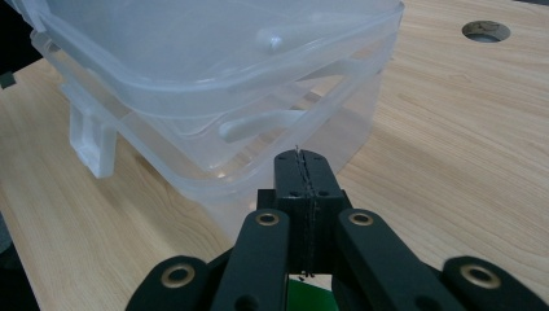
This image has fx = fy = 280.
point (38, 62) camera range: 469mm
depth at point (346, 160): 247mm
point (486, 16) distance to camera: 355mm
